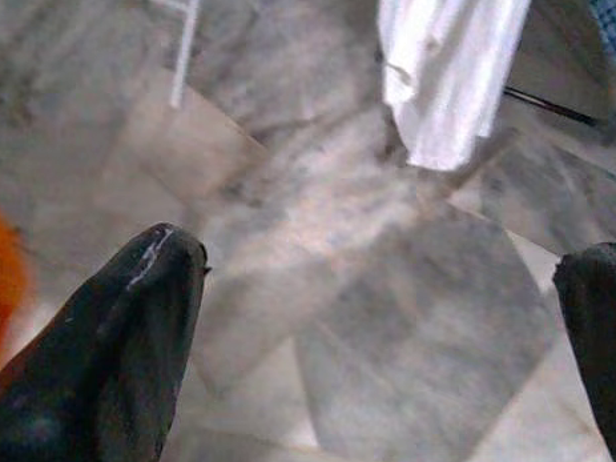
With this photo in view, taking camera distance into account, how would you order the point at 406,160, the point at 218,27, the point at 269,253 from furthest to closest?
the point at 218,27
the point at 406,160
the point at 269,253

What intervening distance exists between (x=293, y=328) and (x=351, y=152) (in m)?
0.387

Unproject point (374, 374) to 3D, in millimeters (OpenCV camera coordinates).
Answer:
(99, 212, 790)

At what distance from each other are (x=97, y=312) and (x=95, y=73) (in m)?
1.131

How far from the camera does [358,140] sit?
1.060 meters

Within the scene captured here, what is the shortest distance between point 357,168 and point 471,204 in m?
0.225

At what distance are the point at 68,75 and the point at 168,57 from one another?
0.196 meters

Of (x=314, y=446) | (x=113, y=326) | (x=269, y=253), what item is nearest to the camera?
(x=113, y=326)

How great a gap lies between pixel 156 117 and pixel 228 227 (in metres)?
0.284

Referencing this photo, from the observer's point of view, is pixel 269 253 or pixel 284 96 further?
pixel 284 96

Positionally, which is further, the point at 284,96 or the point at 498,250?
the point at 284,96

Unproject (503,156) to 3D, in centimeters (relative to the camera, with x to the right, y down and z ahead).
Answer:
(40.2, -15.3, 108.9)

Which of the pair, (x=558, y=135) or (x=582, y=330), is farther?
(x=558, y=135)

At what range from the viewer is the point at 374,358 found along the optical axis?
2.636ft

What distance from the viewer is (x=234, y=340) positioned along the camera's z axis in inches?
31.53

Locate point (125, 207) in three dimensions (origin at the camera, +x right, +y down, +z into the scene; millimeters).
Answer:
(-299, -39, 903)

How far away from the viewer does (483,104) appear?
2.254 ft

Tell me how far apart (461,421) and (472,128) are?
1.358 ft

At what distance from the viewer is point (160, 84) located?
1.086 m

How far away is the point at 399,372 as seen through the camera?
0.796 meters

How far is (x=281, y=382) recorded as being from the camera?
772 millimetres

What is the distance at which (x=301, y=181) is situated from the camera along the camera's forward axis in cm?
98.1

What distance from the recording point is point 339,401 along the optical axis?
76.4cm
